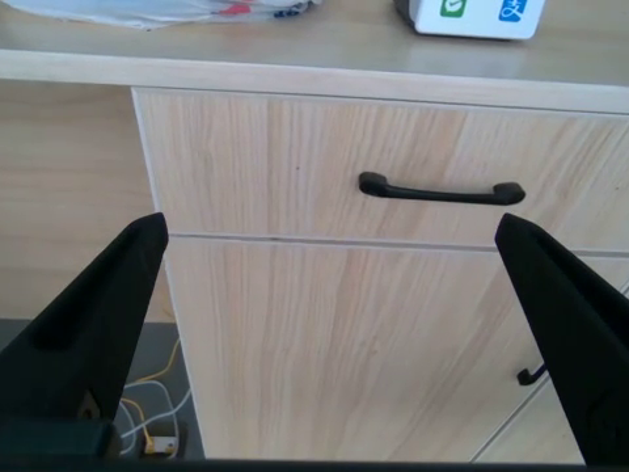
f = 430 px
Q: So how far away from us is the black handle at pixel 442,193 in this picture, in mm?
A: 307
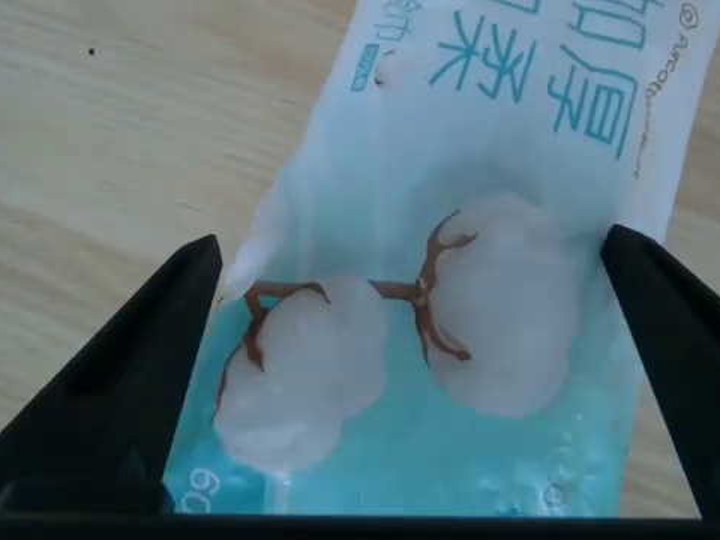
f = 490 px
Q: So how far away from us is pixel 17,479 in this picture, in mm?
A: 64
